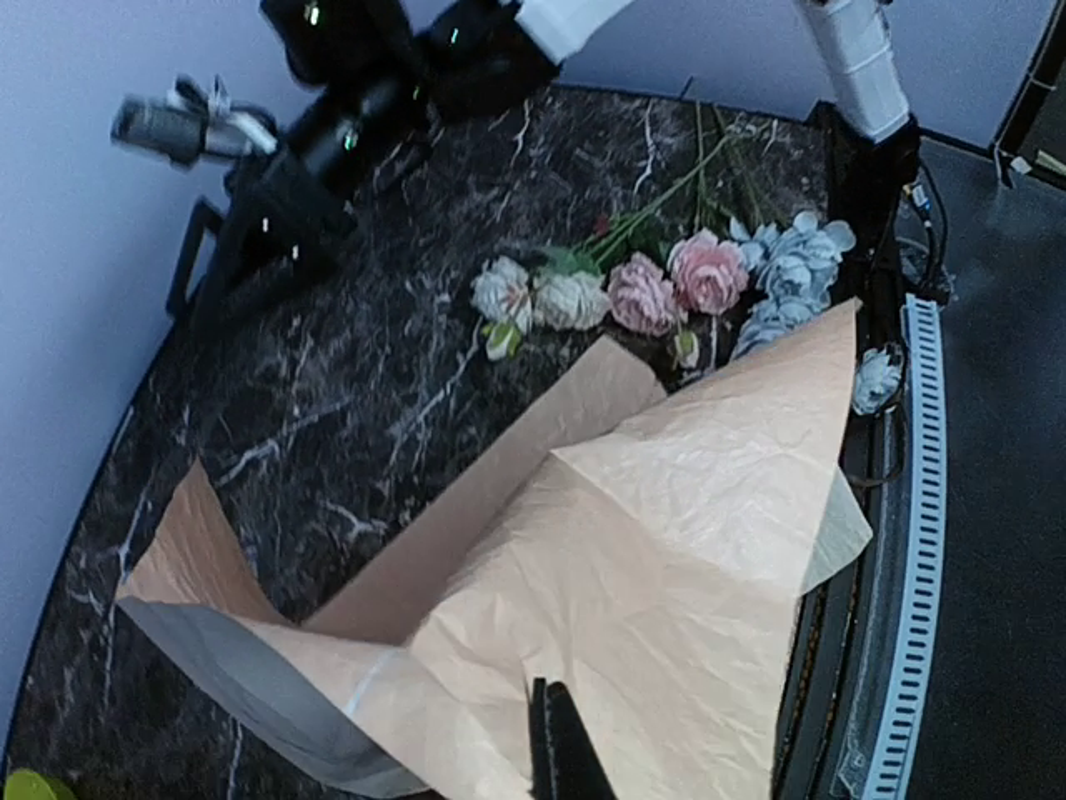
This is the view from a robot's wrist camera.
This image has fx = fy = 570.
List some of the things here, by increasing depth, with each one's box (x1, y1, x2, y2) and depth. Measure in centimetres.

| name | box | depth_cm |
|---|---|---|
| pink artificial flower | [668, 230, 750, 315] | 47.1 |
| pink artificial flower | [608, 253, 683, 337] | 47.5 |
| white artificial flower | [473, 257, 533, 335] | 48.6 |
| white artificial flower | [533, 272, 611, 330] | 48.8 |

